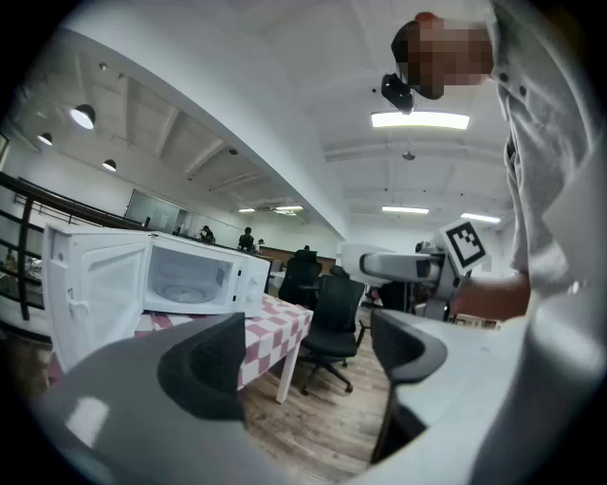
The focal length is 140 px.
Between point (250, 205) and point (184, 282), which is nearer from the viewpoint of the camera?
point (184, 282)

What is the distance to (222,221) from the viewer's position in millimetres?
6388

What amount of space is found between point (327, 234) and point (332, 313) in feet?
14.405

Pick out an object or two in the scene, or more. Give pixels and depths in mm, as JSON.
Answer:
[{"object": "white microwave", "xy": [194, 279], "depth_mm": 587}]

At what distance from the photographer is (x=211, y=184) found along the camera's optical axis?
5.406 meters

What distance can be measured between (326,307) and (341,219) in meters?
3.477

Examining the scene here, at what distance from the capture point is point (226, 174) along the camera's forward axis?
15.171ft

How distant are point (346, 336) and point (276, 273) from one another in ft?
4.714

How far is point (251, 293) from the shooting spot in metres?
0.522

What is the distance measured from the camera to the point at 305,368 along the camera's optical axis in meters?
1.150

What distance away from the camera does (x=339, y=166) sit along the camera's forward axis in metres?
3.398

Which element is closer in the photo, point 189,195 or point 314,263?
point 314,263

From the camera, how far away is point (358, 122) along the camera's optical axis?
2.093m

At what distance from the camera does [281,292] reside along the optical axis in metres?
1.775

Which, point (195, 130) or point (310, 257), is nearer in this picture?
point (310, 257)

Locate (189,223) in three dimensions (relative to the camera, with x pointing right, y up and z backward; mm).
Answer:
(-5228, 841, -5378)

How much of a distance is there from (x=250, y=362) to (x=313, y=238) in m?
5.472

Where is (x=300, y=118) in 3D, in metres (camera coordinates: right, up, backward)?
(-0.091, 2.158, -2.048)
